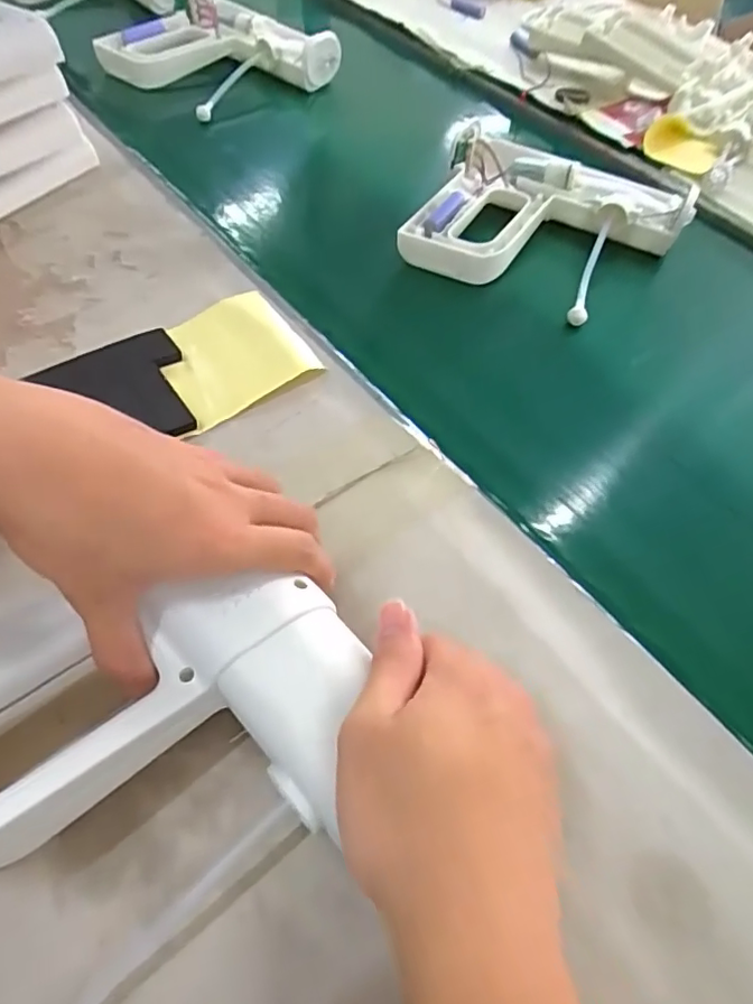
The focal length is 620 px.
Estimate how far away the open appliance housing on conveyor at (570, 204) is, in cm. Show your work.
Endpoints: (397, 245), (697, 189)
Real size: about 26.0 cm
Apparent size = sqrt((697 - 397)^2 + (245 - 189)^2) = 305 px
Depth = focal length * real size / apparent size = 620 * 26.0 / 305 = 52.9 cm
